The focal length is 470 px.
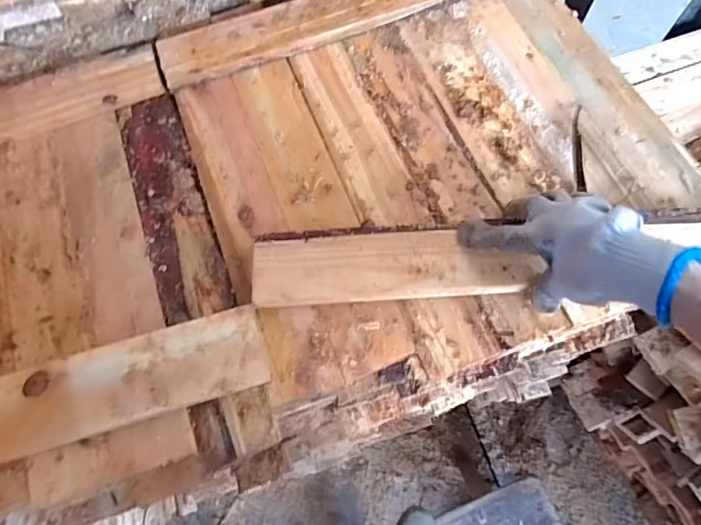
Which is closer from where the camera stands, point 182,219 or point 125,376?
point 125,376

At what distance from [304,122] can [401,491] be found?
4.399 feet

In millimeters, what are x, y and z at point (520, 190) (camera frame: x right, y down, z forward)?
(180, -77, 495)

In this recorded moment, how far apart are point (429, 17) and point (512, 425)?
4.548ft

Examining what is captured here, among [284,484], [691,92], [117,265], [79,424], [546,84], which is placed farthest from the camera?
[284,484]

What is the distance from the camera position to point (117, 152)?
21.08 inches

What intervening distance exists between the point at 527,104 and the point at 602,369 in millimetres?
874

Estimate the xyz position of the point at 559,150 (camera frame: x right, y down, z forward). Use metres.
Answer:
(0.230, -0.124, 0.513)

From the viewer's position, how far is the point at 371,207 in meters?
0.497

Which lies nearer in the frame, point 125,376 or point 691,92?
point 125,376

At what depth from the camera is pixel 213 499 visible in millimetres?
1506

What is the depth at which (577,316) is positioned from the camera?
1.464 ft

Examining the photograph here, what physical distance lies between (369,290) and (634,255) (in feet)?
0.706

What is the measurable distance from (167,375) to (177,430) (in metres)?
0.049

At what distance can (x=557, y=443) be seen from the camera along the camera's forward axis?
1.578m

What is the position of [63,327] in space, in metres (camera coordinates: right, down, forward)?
(-0.283, 0.063, 0.467)

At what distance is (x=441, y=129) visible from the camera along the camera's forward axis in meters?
0.527

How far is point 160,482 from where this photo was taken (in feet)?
1.598

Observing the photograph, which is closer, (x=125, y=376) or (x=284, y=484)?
(x=125, y=376)

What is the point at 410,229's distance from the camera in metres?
0.462

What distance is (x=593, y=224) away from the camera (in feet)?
1.207

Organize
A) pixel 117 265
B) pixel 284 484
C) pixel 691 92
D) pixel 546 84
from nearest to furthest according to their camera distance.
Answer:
pixel 117 265 < pixel 546 84 < pixel 691 92 < pixel 284 484

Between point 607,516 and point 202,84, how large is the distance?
1.702m
